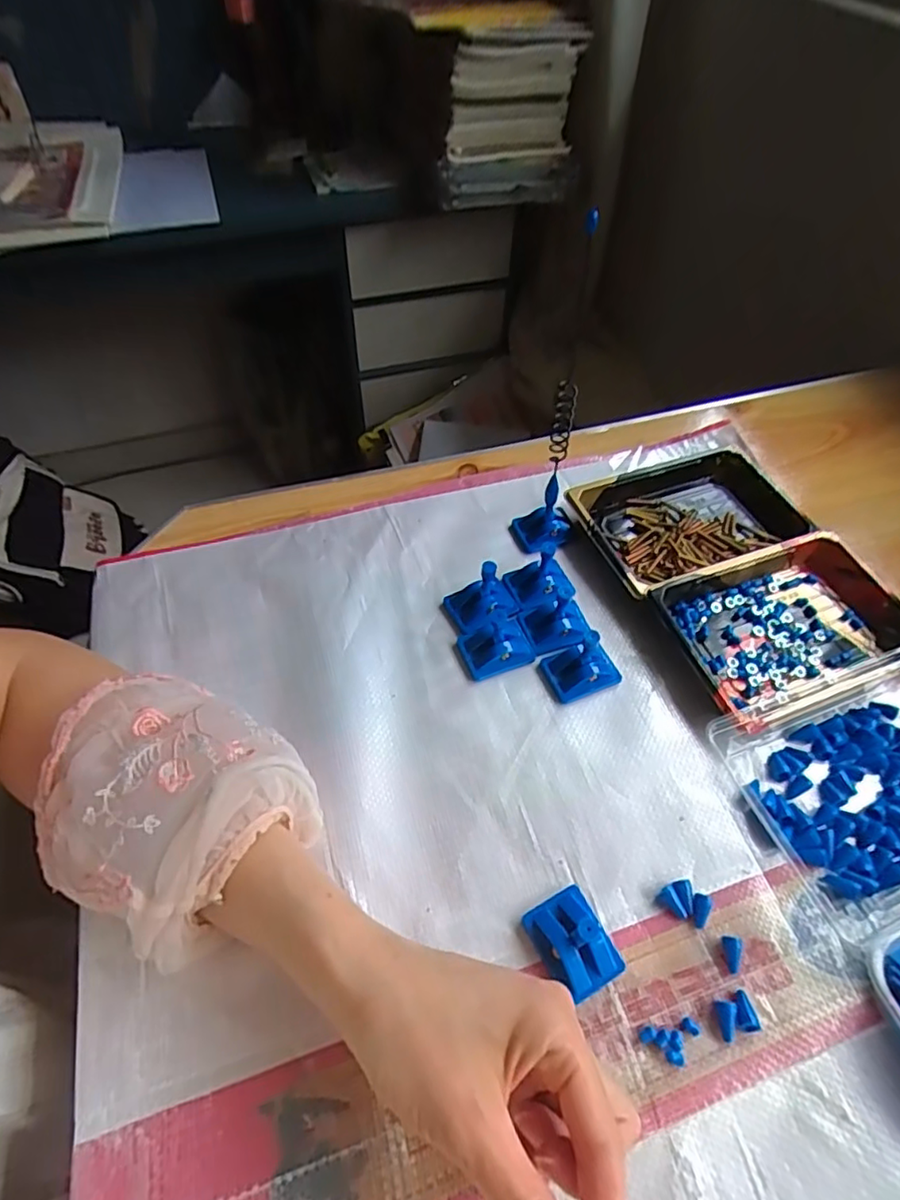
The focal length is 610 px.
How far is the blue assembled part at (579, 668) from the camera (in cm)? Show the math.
Edge pixels: (548, 689), (608, 656)
Real size ~ 4.3 cm
Size in pixels = sqrt((608 - 548)**2 + (689 - 656)**2) = 68 px
Distance from the camera = focal length * real size / size in pixels = 610 * 4.3 / 68 = 38.6 cm
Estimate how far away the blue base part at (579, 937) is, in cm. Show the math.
Edge pixels: (545, 899), (600, 990)
Real size ~ 5.2 cm
Size in pixels = sqrt((600 - 545)**2 + (990 - 899)**2) = 106 px
Distance from the camera = focal length * real size / size in pixels = 610 * 5.2 / 106 = 29.9 cm
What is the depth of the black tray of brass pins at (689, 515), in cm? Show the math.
Edge pixels: (566, 493), (814, 530)
Real size ~ 19.3 cm
Size in pixels = sqrt((814 - 566)**2 + (530 - 493)**2) = 251 px
Distance from the camera = focal length * real size / size in pixels = 610 * 19.3 / 251 = 46.9 cm
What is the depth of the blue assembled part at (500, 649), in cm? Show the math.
Edge pixels: (462, 665), (526, 633)
Real size ~ 4.7 cm
Size in pixels = sqrt((526 - 462)**2 + (665 - 633)**2) = 72 px
Distance from the camera = focal length * real size / size in pixels = 610 * 4.7 / 72 = 39.8 cm
